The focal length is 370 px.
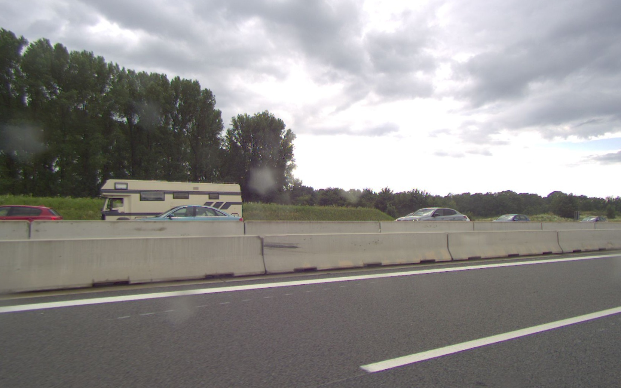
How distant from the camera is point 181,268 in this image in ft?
23.4

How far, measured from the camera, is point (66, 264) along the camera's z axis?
245 inches

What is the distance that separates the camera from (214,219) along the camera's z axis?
39.6ft

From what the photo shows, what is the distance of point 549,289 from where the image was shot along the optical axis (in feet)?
23.3

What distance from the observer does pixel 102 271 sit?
21.1ft

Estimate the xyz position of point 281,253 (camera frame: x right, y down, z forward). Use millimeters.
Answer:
(-670, 1299, 8320)

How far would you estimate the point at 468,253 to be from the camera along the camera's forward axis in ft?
37.6

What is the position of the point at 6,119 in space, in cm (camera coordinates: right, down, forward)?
(-6072, -1422, 7181)

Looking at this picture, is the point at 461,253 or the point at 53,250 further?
the point at 461,253

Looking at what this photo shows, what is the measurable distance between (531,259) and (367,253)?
532 cm

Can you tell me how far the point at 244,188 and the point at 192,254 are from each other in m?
19.5

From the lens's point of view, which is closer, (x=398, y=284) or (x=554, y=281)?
(x=398, y=284)

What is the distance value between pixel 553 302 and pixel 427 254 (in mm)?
4485

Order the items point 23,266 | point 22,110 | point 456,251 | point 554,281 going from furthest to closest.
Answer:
point 22,110
point 456,251
point 554,281
point 23,266

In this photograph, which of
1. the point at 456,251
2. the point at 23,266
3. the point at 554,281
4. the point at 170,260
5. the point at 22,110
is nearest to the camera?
the point at 23,266

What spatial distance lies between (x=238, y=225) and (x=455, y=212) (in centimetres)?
1415

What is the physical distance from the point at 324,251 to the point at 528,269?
510 cm

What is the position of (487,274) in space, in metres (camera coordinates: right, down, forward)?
(4.01, 1.75, 8.49)

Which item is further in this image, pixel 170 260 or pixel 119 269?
pixel 170 260

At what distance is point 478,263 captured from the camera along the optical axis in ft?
33.0

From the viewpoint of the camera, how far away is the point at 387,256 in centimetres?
985

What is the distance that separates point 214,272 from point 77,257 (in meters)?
2.52

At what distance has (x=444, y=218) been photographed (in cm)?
1775
